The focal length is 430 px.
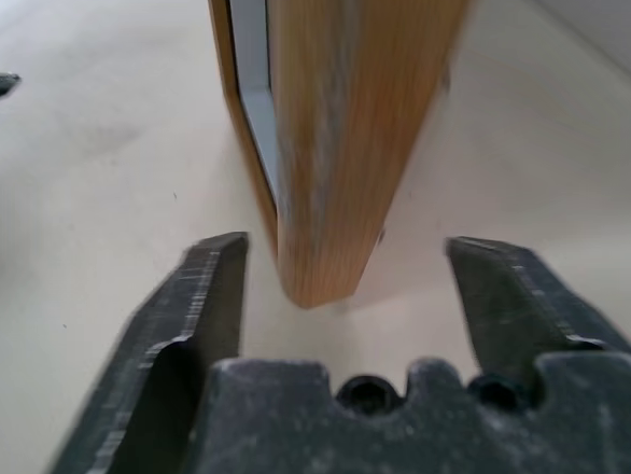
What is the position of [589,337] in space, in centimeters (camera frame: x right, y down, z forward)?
(4.0, 1.5, 6.1)

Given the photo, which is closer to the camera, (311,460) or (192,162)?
(311,460)

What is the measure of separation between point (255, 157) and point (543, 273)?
0.474ft

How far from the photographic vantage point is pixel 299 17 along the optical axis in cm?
7.6

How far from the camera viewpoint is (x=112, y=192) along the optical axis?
0.21 m

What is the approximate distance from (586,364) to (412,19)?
5.7 centimetres

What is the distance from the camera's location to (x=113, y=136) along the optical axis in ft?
0.73

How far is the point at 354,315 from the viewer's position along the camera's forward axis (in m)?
0.15

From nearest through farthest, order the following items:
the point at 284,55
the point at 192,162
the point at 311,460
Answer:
the point at 311,460 < the point at 284,55 < the point at 192,162

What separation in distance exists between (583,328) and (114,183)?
20.9 centimetres

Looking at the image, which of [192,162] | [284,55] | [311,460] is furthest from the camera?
[192,162]

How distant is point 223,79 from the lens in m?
0.20

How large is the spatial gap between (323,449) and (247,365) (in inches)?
0.58

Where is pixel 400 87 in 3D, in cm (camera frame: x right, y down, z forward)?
(1.5, -2.6, 7.5)

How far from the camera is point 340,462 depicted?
0.168 feet

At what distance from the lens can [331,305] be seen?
0.16 metres

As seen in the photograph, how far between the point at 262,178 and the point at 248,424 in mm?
145

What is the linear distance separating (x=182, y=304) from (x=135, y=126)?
184 millimetres

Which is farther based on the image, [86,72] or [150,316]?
[86,72]

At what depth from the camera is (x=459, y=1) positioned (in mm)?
64

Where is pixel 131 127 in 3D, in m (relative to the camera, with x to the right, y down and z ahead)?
(-0.096, -0.057, 0.222)

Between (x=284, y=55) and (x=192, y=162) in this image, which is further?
(x=192, y=162)

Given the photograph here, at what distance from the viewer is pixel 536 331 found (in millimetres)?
67
